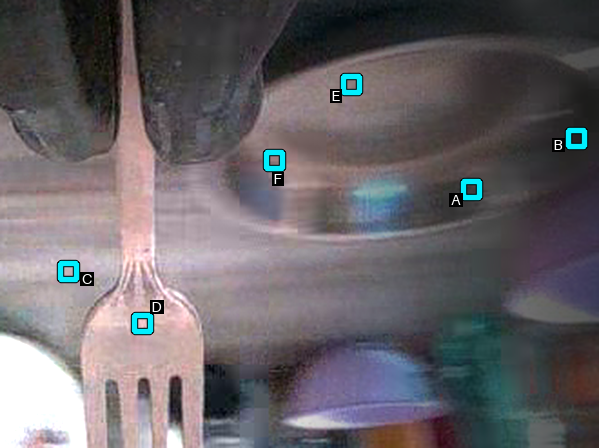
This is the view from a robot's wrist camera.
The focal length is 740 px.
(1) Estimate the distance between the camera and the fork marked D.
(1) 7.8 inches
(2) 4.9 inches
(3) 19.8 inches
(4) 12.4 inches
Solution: 2
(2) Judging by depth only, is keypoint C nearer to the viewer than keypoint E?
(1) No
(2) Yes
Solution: 1
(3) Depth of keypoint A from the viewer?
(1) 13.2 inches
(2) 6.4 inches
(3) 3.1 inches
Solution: 1
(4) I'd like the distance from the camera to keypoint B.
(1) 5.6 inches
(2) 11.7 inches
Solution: 2
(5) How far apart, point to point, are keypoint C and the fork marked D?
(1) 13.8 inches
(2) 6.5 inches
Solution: 1
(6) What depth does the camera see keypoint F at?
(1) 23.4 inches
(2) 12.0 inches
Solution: 2
